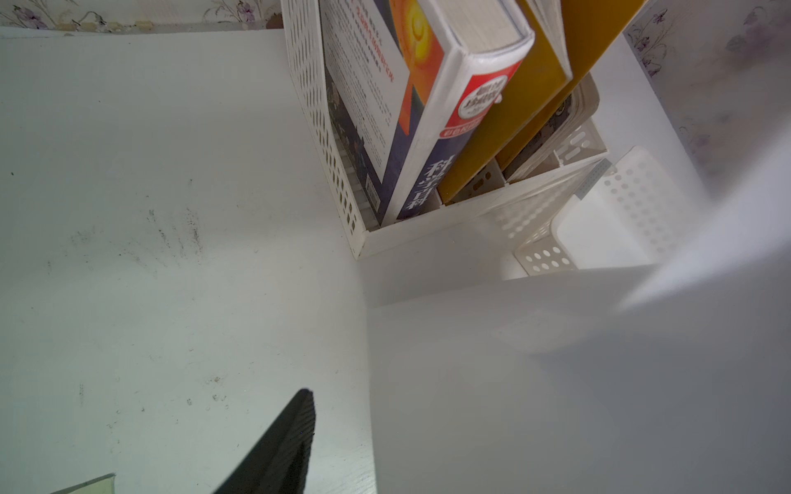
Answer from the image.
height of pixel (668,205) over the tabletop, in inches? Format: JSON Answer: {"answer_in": 2.5}
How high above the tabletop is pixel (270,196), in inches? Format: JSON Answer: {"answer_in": 0.0}
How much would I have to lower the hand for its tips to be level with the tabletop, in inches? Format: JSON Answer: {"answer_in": 8.6}
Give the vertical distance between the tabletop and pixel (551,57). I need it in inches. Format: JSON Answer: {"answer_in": 9.2}
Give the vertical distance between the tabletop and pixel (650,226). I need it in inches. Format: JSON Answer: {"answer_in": 1.3}
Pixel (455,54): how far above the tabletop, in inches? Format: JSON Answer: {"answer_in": 9.7}
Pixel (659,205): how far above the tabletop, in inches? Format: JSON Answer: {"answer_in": 2.2}
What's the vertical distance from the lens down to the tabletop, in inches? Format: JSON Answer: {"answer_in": 12.6}
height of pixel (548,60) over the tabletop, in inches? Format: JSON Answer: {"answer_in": 9.1}
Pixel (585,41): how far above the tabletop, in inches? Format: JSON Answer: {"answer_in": 8.7}
